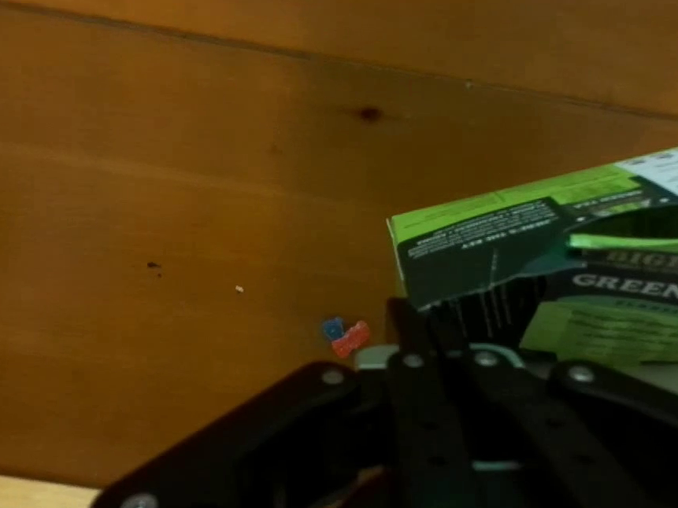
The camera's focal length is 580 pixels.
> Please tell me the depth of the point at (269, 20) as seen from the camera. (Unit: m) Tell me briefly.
In this image, the depth of the point at (269, 20) is roughly 0.308 m.
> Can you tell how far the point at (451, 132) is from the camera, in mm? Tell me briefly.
The distance between the lens and the point at (451, 132) is 328 mm.
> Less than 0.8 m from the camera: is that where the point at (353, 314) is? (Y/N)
Y
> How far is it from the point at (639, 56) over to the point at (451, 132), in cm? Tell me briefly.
Straight-line distance, the point at (639, 56) to the point at (451, 132): 10.4 cm.
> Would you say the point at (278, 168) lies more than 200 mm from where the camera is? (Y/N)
Y
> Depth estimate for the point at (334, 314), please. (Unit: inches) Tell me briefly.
The point at (334, 314) appears at a camera distance of 14.2 in.
